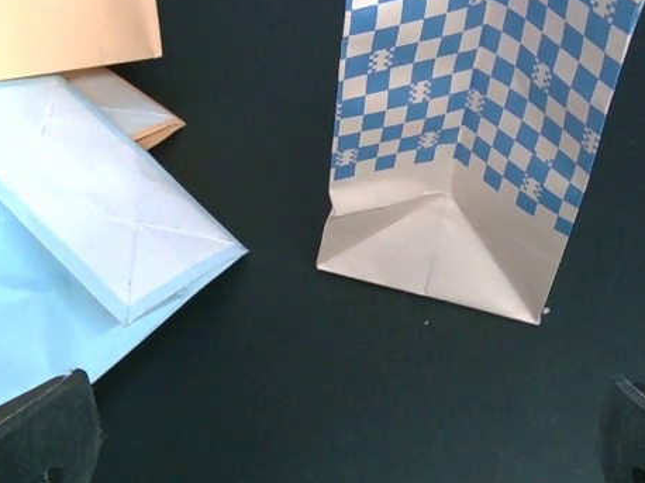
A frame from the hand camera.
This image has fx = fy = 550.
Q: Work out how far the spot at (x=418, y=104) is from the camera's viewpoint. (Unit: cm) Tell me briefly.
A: Relative to the camera, the spot at (x=418, y=104) sits at a depth of 27.0 cm.
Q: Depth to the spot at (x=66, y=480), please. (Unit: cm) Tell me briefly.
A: From where the picture was taken, the spot at (x=66, y=480) is about 8.9 cm away.
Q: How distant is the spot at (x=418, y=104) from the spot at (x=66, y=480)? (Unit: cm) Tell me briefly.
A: The distance from the spot at (x=66, y=480) to the spot at (x=418, y=104) is 22.7 cm.
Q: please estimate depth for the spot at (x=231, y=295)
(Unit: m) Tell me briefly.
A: The camera is separated from the spot at (x=231, y=295) by 0.377 m.
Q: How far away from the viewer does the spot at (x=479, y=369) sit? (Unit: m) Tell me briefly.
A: Seen from the camera, the spot at (x=479, y=369) lies at a depth of 0.340 m.
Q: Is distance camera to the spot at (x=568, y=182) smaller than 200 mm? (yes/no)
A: No
